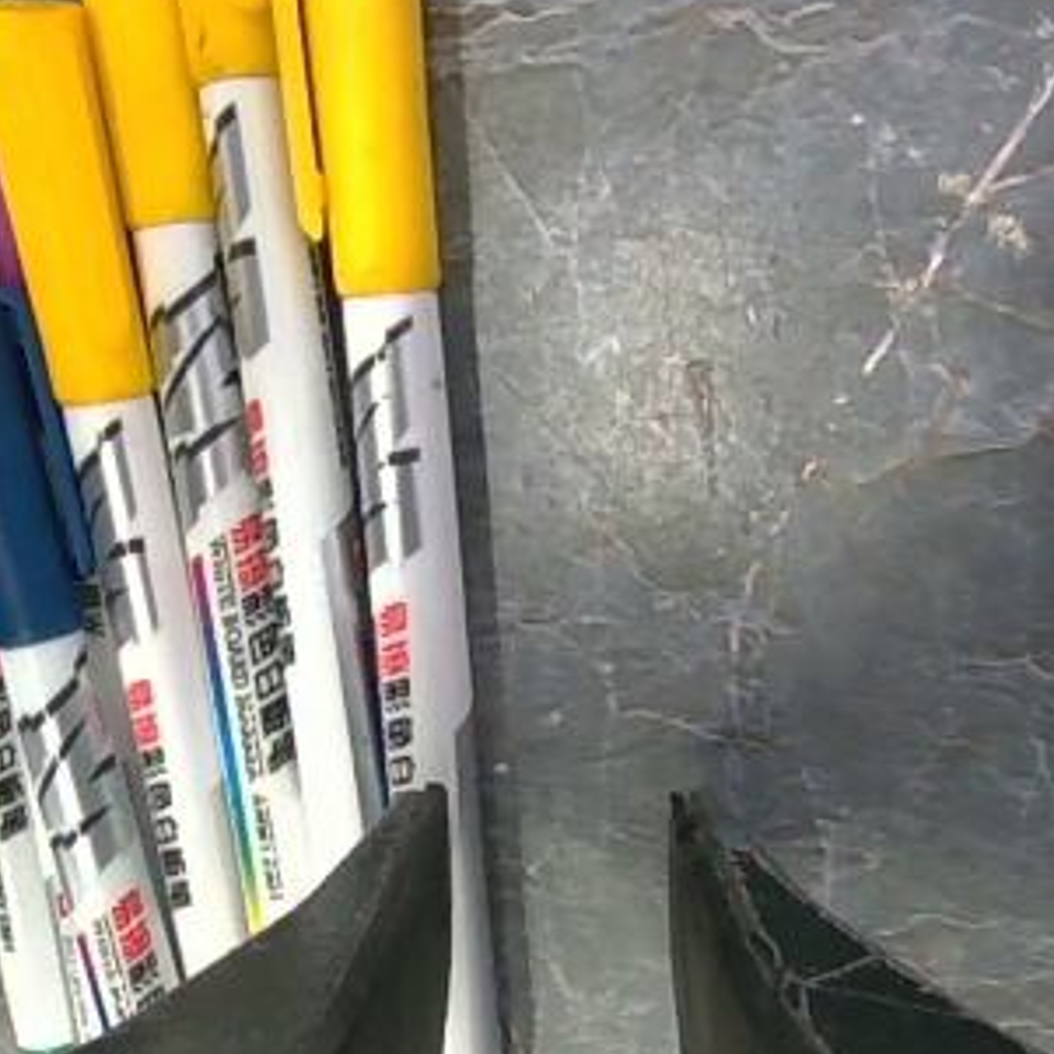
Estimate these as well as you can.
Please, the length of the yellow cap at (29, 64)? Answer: 0.04 meters
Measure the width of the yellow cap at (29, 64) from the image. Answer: 0.01 meters
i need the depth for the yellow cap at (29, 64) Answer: 0.14 meters
